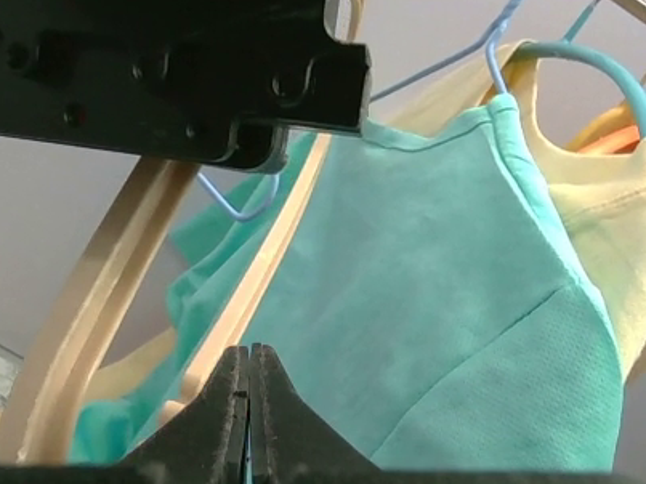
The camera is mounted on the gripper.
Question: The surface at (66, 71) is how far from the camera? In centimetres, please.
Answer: 9.1 centimeters.

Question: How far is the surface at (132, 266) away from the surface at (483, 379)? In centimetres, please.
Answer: 12.9 centimeters.

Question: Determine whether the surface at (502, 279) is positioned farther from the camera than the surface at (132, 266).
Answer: Yep.

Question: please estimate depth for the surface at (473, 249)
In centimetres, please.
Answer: 25.1 centimeters.

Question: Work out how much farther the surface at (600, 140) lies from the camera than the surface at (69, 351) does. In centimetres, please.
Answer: 24.2 centimeters.

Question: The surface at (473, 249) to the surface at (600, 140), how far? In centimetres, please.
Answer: 14.2 centimeters.

